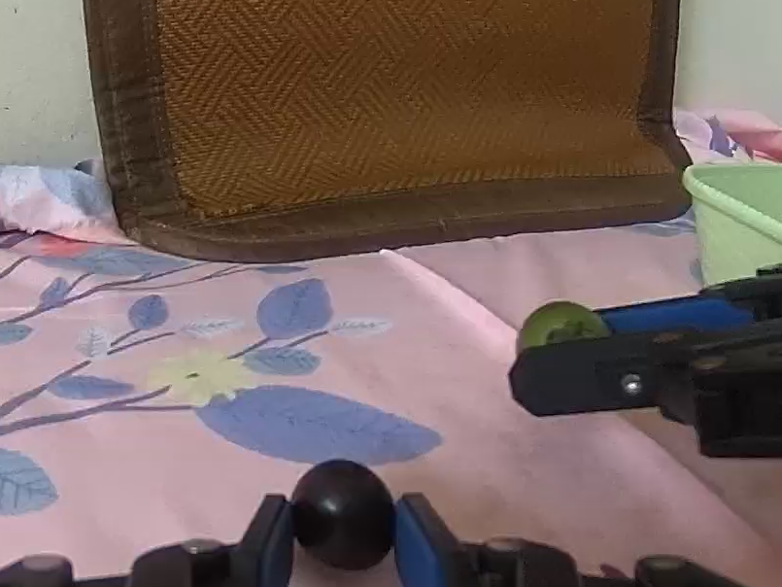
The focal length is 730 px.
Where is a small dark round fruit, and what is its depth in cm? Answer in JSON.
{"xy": [344, 510], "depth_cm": 14.5}
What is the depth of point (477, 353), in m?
0.257
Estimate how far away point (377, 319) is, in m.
0.275
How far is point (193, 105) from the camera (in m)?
0.358
